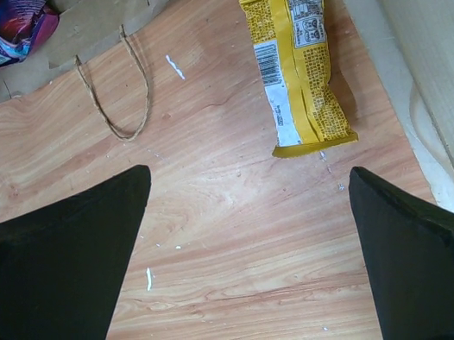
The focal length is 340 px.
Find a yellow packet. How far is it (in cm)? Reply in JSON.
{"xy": [299, 65], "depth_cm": 22.4}
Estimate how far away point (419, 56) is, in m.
0.213
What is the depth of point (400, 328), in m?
0.097
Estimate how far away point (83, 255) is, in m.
0.095
